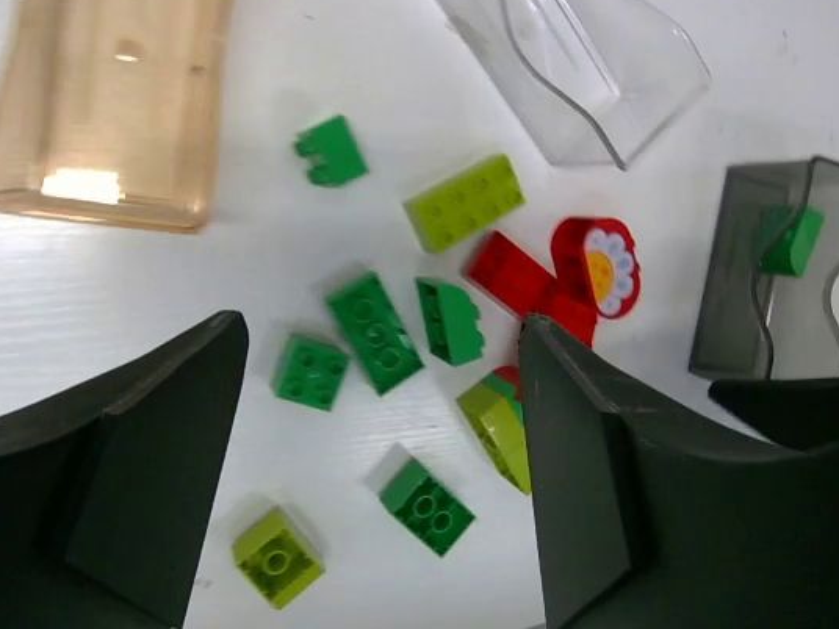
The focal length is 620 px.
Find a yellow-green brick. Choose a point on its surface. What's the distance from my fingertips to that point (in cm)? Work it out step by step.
Where the fingertips would meet: pixel (369, 328), depth ≈ 14.9 cm
Yellow-green brick: pixel (277, 556), depth ≈ 32.6 cm
Ahead = object depth - fingertip depth = 32.6 - 14.9 = 17.7 cm
Right of the fingertips ≈ -5.6 cm
Down from the fingertips ≈ 14.2 cm
Total distance = sqrt(ahead^2 + right^2 + down^2) = sqrt(17.7^2 + (-5.6)^2 + 14.2^2) = 23.4 cm
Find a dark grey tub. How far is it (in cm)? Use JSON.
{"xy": [786, 301], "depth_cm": 45.4}
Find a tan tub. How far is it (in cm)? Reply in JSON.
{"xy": [113, 50], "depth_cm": 28.6}
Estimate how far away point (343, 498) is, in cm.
35.3
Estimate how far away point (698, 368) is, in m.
0.44
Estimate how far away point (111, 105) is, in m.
0.29
